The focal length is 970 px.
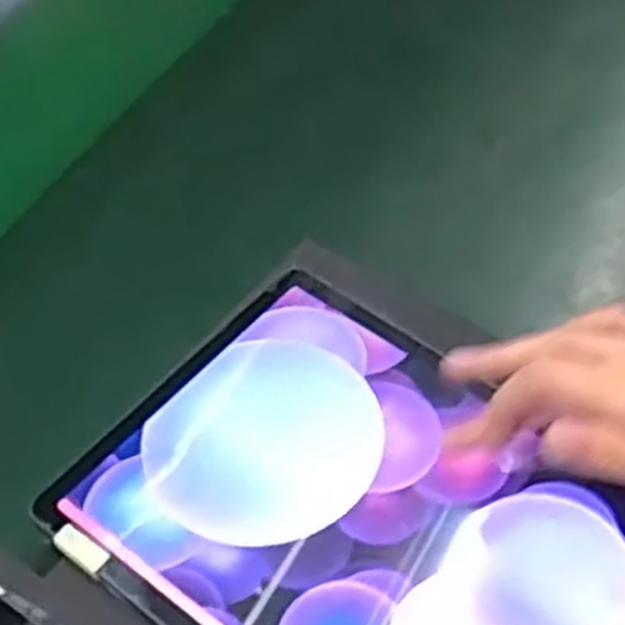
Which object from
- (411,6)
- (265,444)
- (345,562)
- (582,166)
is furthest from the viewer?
(411,6)

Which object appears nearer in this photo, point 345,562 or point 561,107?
point 345,562

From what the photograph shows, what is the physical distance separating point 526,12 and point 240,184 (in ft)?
0.74

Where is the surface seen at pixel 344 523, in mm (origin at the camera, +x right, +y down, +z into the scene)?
(13, 83, 378)

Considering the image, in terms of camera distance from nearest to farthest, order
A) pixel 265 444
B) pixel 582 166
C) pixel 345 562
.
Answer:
pixel 345 562
pixel 265 444
pixel 582 166

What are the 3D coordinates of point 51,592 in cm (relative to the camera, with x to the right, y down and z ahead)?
(-10.0, 10.8, 37.4)

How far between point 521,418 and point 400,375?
3.28 inches

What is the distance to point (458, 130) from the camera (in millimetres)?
559

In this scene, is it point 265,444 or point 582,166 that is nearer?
point 265,444

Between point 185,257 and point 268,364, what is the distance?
4.41 inches

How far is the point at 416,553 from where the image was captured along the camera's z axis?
37.1 cm

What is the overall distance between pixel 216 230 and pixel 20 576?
8.48 inches

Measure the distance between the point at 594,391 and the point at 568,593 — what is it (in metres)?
0.09

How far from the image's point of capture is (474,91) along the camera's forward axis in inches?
22.50

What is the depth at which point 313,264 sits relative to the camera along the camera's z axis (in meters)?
0.48

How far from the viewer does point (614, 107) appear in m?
0.56

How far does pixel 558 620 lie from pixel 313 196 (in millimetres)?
274

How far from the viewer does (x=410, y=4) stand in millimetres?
663

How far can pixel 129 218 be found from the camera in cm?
52.7

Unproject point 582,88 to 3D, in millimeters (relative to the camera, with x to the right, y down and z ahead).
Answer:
(157, -128, 568)

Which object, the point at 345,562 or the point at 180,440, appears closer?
the point at 345,562

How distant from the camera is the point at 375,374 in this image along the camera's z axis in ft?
1.39

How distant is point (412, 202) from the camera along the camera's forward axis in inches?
21.31
